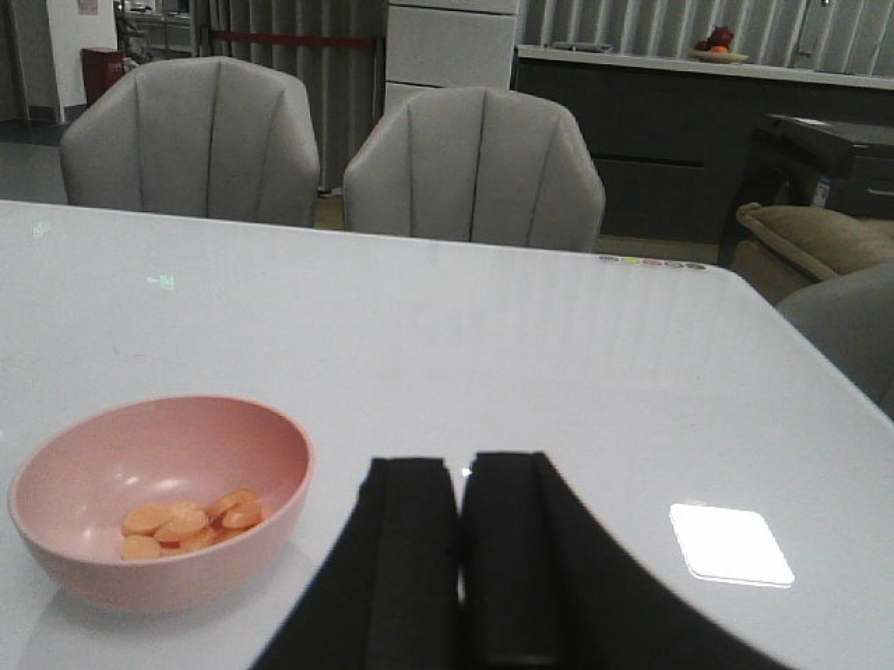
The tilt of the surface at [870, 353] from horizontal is 70°.
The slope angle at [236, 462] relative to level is 61°.
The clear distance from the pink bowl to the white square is 0.210 metres.
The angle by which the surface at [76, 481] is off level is 65°.
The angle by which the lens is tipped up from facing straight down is 65°.
